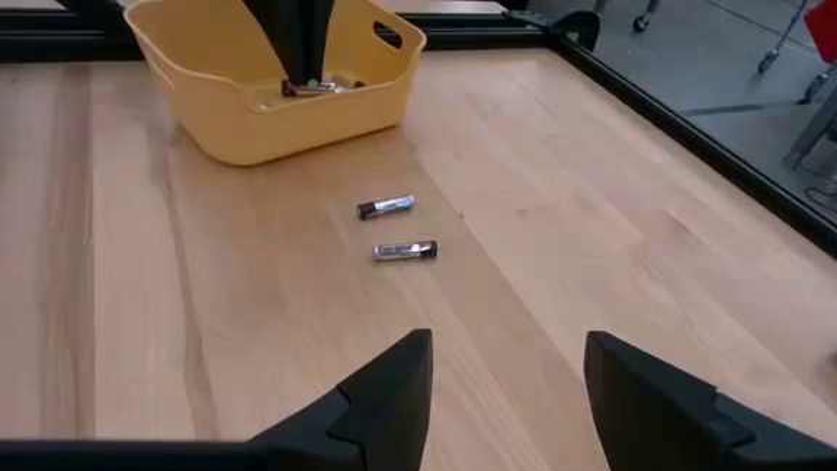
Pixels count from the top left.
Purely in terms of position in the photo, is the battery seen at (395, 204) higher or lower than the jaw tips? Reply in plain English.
The battery seen at (395, 204) is higher in the photo.
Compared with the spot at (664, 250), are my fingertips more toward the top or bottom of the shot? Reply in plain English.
The fingertips are closer to the bottom edge than the spot at (664, 250).
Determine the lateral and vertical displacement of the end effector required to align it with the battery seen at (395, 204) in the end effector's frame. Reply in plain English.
The sideways and vertical offset from the gripper's axis to the battery seen at (395, 204) is 6.4cm left and 2.4cm down.
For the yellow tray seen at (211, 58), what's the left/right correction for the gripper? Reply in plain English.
The arm's lateral step to align the jaws with the yellow tray is 22.8cm left.
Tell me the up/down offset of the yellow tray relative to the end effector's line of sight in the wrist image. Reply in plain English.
According to the wrist camera, the yellow tray sits relative to the claw's center line at 8.1cm up.
